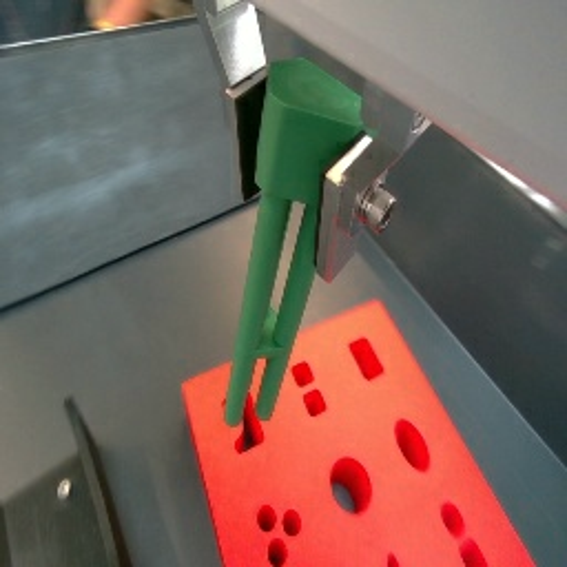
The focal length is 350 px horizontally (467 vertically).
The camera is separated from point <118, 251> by 44.4 centimeters.
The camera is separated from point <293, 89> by 11.7 centimeters.
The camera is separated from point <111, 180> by 44.0 centimeters.
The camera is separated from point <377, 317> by 38.8 centimeters.
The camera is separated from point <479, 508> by 29.6 centimeters.
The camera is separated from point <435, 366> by 42.4 centimeters.
